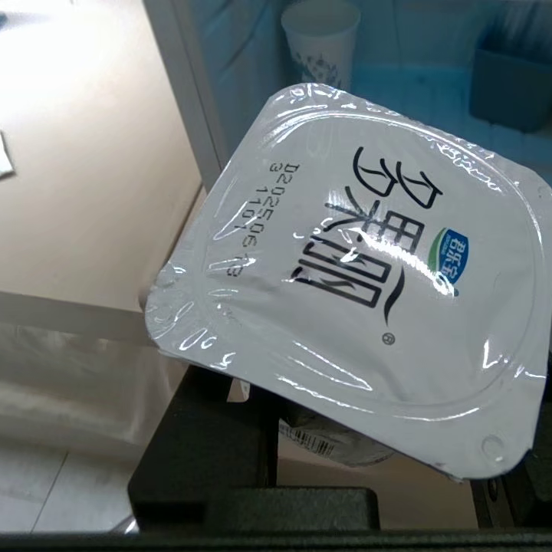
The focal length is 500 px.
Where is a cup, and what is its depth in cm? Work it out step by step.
Position in the image: (321, 21)
Edges: (287, 36), (354, 46)
Size in pixels = sqrt((354 - 287)^2 + (46 - 36)^2) = 68 px
Real size: about 6.4 cm
Distance = focal length * real size / size in pixels = 500 * 6.4 / 68 = 47.1 cm
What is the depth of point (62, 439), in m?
1.089
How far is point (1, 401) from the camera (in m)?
0.966
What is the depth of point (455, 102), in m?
0.526
